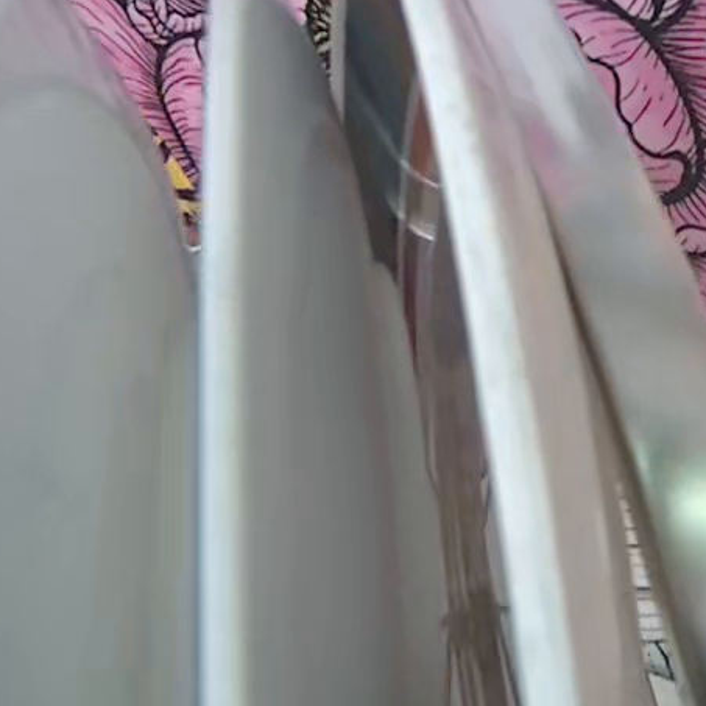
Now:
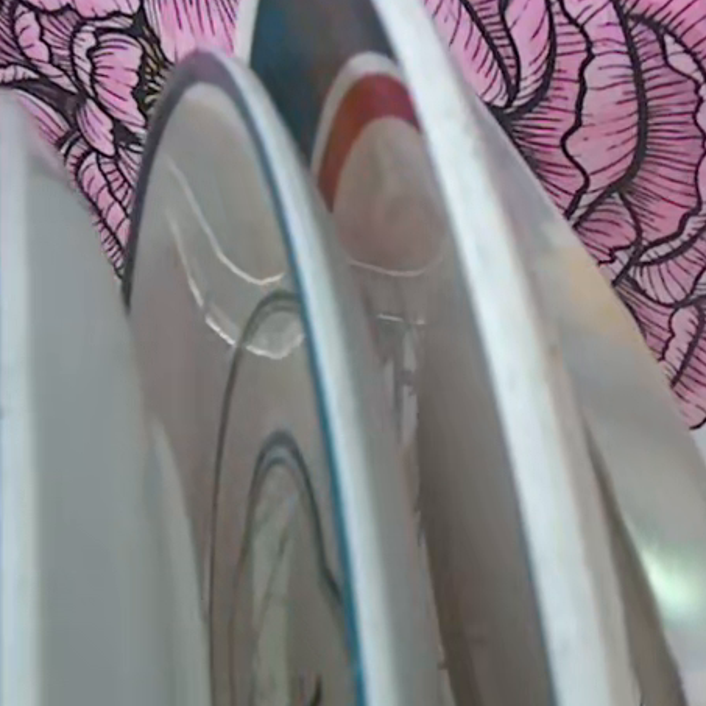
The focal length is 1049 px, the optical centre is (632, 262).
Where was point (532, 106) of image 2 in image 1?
[679, 17]
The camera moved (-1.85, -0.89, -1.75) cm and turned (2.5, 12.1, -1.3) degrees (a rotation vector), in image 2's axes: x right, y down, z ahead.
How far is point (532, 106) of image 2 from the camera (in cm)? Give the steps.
Same point in image 1: (679, 17)
Lens distortion: small, but non-square pixels can throw off triangulation
Estimated depth ~ 32.1 cm
